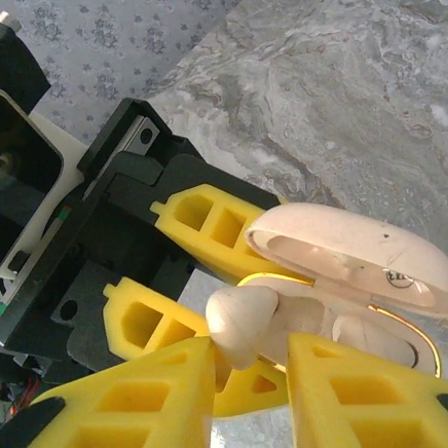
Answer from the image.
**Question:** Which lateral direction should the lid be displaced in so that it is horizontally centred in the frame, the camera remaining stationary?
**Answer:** left

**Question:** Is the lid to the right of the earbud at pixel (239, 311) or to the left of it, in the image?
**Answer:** right

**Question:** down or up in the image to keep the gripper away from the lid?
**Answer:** down

